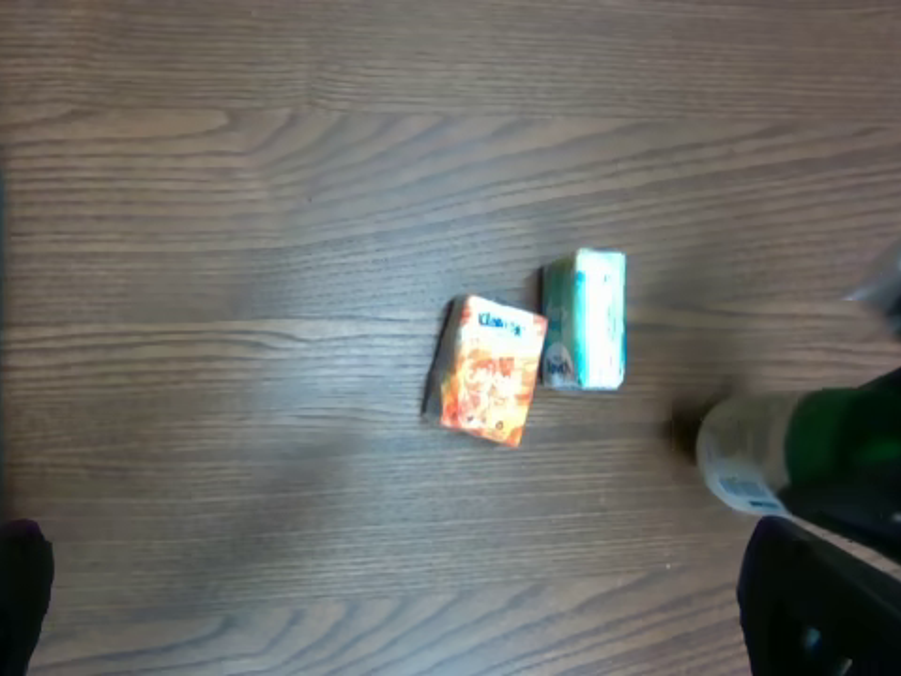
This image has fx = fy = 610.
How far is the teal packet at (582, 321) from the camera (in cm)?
32.5
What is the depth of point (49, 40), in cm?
34.0
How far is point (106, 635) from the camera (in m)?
0.323
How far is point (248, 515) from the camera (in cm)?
33.8
